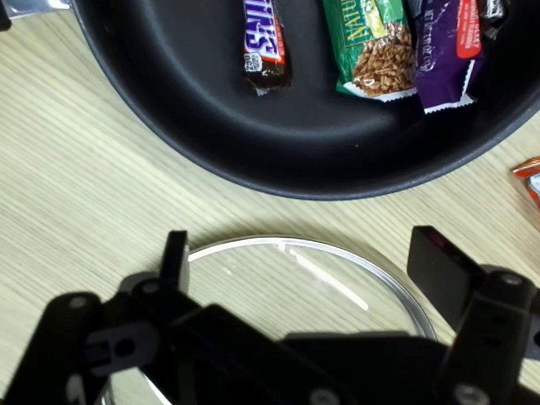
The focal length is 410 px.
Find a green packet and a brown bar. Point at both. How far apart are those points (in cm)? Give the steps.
Green packet: at (367, 50), depth ≈ 24.0 cm
Brown bar: at (264, 45), depth ≈ 23.3 cm
Gap in the image plane ≈ 6.1 cm
Depth gap = 24.0 − 23.3 = 0.7 cm
Distance = √(gap in the image plane² + depth gap²) = √(6.1² + 0.7²) = 6.1 cm
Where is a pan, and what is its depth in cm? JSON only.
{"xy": [296, 162], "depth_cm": 26.8}
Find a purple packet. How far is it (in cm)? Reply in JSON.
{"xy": [446, 54], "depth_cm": 23.2}
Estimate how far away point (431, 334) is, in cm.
32.6
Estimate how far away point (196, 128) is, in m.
0.255
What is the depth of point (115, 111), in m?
0.278
